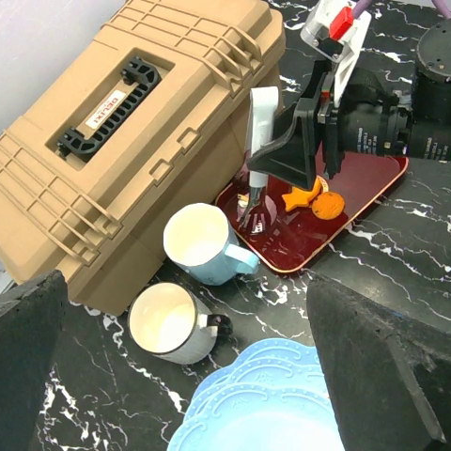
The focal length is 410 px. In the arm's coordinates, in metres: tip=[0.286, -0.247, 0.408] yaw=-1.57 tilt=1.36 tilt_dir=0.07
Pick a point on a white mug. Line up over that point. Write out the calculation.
White mug: pixel (173, 324)
Going straight down, the gripper lands at: (293, 388)
Gap right in the picture: about -0.121 m
Gap up in the picture: about 0.065 m
Picture right, in the arm's axes = (cos(yaw), sin(yaw)) = (cos(-1.57), sin(-1.57)) = (0.001, -1.000)
Picture up, in the arm's axes = (-sin(yaw), cos(yaw)) = (1.000, 0.001)
Move = gap right * picture right + gap up * picture up = -0.121 * (0.001, -1.000) + 0.065 * (1.000, 0.001) = (0.065, 0.121) m
Target = tip + move = (0.286, -0.247) + (0.065, 0.121) = (0.351, -0.126) m
Distance to move = sqrt(0.065^2 + 0.121^2) = 0.137 m
Lined up already (within 0.02 m)? 0.137 >= 0.02, so no
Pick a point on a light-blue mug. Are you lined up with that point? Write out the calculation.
Light-blue mug: pixel (200, 240)
Going straight down, the gripper lands at: (293, 388)
Gap right in the picture: about -0.080 m
Gap up in the picture: about 0.158 m
Picture right, in the arm's axes = (cos(yaw), sin(yaw)) = (cos(-1.57), sin(-1.57)) = (0.001, -1.000)
Picture up, in the arm's axes = (-sin(yaw), cos(yaw)) = (1.000, 0.001)
Move = gap right * picture right + gap up * picture up = -0.080 * (0.001, -1.000) + 0.158 * (1.000, 0.001) = (0.158, 0.080) m
Target = tip + move = (0.286, -0.247) + (0.158, 0.080) = (0.444, -0.167) m
Distance to move = sqrt(0.158^2 + 0.080^2) = 0.177 m
Lined up (within 0.02 m)? 0.177 >= 0.02, so no
